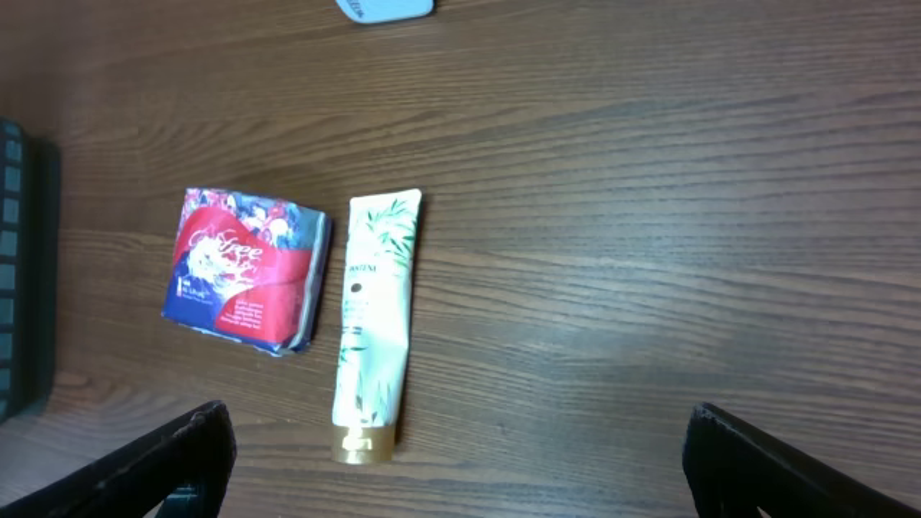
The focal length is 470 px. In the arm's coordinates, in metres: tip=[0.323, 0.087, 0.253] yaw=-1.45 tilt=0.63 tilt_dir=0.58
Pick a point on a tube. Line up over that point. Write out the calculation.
Tube: at (384, 213)
Where the gripper would land: (569, 348)
Gap right in the image ≈ -0.143 m
Gap up in the image ≈ 0.106 m
Image right, in the arm's axes = (cos(yaw), sin(yaw)) = (cos(-1.45), sin(-1.45)) = (0.121, -0.993)
Image up, in the arm's axes = (-sin(yaw), cos(yaw)) = (0.993, 0.121)
Move = gap right · image right + gap up · image up = -0.143 · (0.121, -0.993) + 0.106 · (0.993, 0.121) = (0.088, 0.155) m
Goal = tip + move = (0.323, 0.087) + (0.088, 0.155) = (0.411, 0.242) m
Distance to move = √(0.088² + 0.155²) = 0.178 m
Already lined up (within 0.02 m)? 0.178 ≥ 0.02, so no
